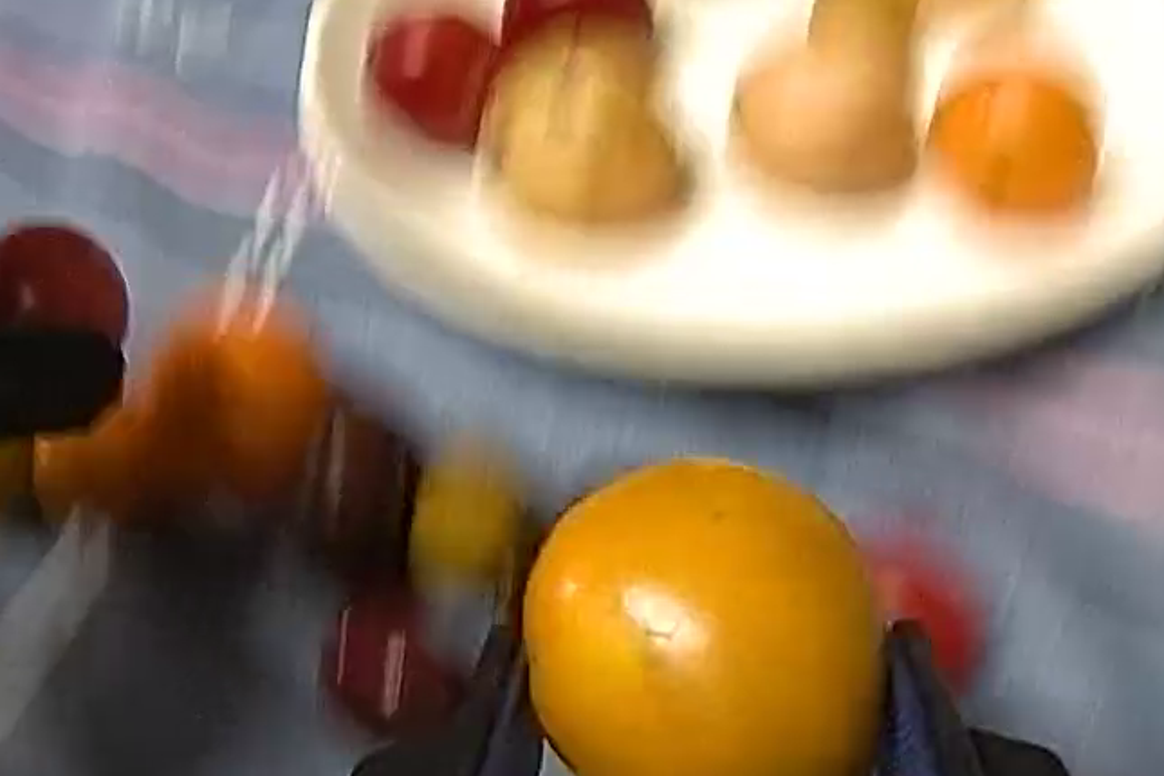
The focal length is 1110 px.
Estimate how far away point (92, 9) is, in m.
0.369
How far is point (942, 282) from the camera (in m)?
0.229
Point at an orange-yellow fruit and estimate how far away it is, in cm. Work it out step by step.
Position in the image: (704, 616)
Endpoints: (528, 684), (881, 640)
Apparent size = sqrt((881 - 528)**2 + (684 - 640)**2) = 356 px
Actual size ~ 3.4 cm
Distance = focal length * actual size / apparent size = 1110 * 3.4 / 356 = 10.6 cm
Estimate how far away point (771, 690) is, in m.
0.096
